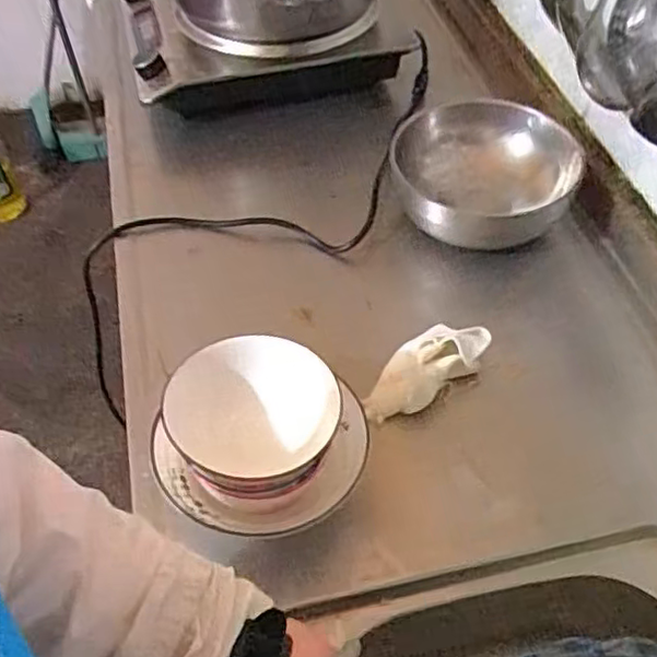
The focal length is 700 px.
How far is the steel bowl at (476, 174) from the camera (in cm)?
82.5
